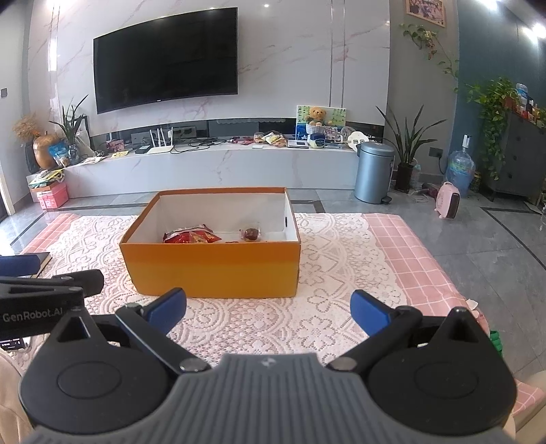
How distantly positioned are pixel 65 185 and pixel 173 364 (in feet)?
8.051

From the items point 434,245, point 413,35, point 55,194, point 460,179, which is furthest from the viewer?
point 460,179

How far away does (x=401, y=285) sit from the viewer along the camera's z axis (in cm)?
44.4

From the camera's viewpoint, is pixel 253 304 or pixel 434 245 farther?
pixel 434 245

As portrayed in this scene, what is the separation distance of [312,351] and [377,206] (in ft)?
4.821

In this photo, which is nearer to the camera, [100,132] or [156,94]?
[156,94]

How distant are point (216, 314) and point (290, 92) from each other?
1743 millimetres

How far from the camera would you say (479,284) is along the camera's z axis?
0.942m

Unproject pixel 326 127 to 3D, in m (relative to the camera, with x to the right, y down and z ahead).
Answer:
(0.409, -0.743, 1.741)

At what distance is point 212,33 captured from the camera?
1336 mm

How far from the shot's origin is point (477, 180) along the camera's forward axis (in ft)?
6.156

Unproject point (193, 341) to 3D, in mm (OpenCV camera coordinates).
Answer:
(-114, 165, 343)

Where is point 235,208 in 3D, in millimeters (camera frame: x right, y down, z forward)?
(-77, -47, 558)

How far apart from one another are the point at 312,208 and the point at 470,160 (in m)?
1.540

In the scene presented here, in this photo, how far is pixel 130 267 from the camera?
38.0 cm

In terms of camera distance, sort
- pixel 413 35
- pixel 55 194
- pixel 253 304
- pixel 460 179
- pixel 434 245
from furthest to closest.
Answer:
1. pixel 460 179
2. pixel 55 194
3. pixel 413 35
4. pixel 434 245
5. pixel 253 304

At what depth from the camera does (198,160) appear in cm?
171.0

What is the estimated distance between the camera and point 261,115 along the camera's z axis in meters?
1.786

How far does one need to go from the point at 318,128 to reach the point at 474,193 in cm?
172.9

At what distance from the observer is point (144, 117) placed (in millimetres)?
1736

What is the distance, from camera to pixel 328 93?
1686 millimetres

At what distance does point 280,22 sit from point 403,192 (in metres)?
1.599
